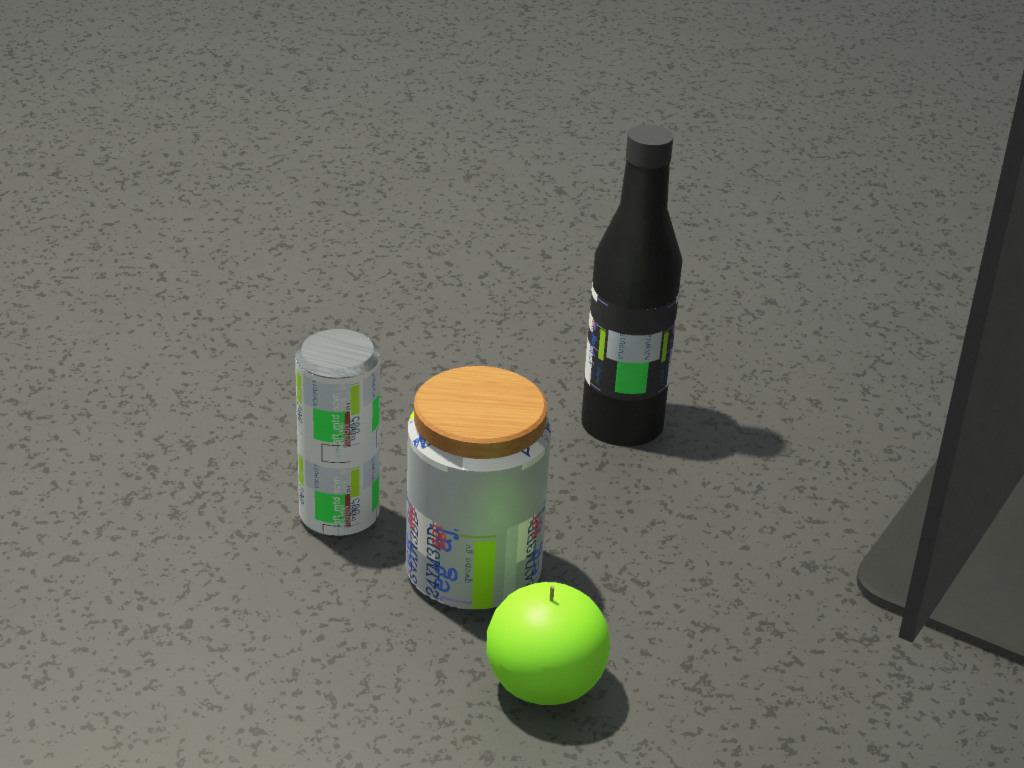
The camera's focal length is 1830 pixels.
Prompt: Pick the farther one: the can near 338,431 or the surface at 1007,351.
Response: The can near 338,431

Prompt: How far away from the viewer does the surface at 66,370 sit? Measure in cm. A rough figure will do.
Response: Approx. 135 cm

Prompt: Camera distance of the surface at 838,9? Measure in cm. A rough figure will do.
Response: Approx. 198 cm

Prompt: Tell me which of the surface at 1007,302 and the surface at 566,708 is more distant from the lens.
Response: The surface at 566,708

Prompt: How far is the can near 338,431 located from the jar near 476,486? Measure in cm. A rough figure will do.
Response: Approx. 11 cm

